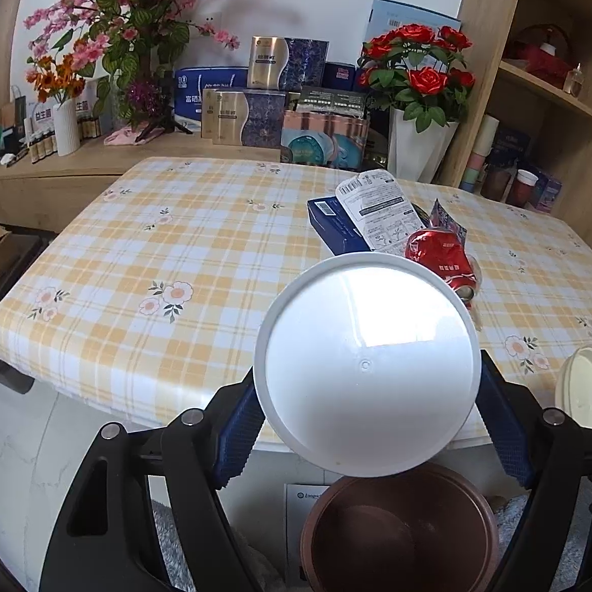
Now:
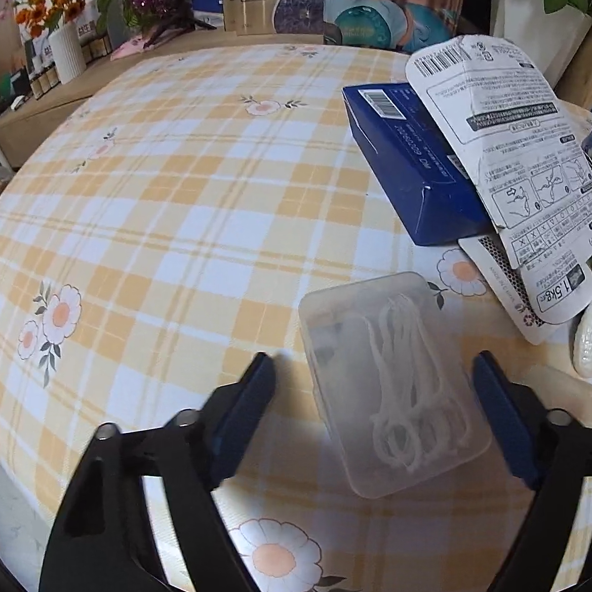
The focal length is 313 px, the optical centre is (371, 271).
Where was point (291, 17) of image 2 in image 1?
[254, 134]
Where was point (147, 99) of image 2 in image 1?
[179, 192]
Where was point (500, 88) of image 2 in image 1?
[374, 196]
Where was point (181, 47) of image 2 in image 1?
[170, 147]
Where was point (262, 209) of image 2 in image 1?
[277, 253]
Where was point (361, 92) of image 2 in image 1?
[316, 203]
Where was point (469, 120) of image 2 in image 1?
[360, 212]
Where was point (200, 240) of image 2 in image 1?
[253, 264]
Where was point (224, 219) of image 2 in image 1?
[261, 256]
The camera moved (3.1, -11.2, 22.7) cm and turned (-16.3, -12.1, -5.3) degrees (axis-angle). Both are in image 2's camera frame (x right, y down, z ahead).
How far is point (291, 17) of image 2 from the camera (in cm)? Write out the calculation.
Same point in image 1: (254, 134)
Lens distortion: too large to triangulate
Depth by eye ~ 44.9 cm
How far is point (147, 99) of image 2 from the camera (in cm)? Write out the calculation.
Same point in image 1: (179, 192)
Lens distortion: too large to triangulate
Depth by eye ~ 24.8 cm
